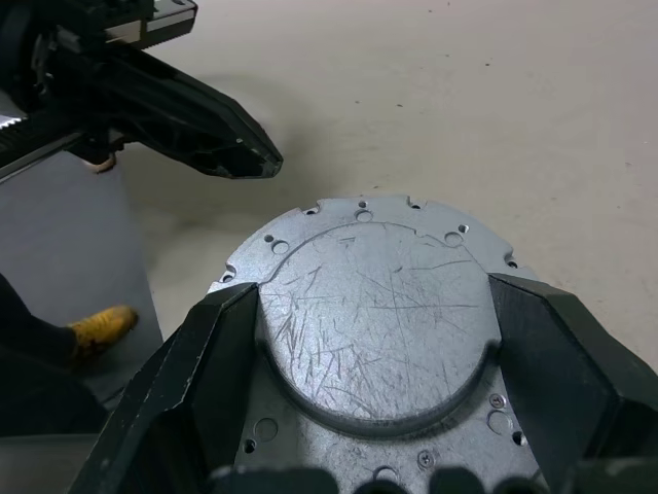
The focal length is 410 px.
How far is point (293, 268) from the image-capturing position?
4.14 inches

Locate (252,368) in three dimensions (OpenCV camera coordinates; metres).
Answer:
(-0.016, 0.028, 0.093)

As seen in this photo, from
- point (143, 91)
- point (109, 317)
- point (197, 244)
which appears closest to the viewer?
point (143, 91)

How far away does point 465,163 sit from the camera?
0.18 meters

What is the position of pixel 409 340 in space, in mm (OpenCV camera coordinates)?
(19, 21, 90)

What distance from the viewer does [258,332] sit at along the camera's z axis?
9.5 centimetres

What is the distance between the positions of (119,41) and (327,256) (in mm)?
109

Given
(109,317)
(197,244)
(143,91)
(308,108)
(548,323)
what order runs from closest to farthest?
(548,323)
(143,91)
(197,244)
(308,108)
(109,317)

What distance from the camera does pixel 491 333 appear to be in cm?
9.0

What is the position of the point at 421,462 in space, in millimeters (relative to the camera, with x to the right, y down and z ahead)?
(19, 42, 77)

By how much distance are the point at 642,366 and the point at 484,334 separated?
30mm

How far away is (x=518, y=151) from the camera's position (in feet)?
0.60

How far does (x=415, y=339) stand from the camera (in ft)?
0.29

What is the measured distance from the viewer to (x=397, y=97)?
0.724ft

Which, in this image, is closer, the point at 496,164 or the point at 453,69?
the point at 496,164

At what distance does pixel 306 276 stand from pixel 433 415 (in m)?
0.04

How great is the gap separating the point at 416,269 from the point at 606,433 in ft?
0.17

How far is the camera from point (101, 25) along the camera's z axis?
0.421 feet

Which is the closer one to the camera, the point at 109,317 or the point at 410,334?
the point at 410,334

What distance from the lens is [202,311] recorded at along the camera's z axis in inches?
3.23

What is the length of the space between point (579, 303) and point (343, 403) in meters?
0.05

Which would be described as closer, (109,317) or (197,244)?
(197,244)

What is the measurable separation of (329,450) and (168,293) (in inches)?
4.21
